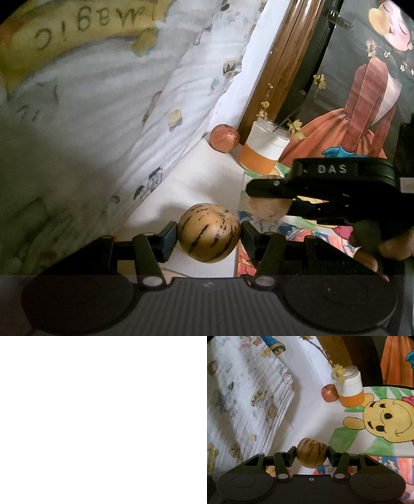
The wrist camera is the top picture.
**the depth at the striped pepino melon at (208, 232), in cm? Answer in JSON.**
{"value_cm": 12.5}

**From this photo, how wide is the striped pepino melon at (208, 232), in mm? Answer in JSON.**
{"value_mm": 45}

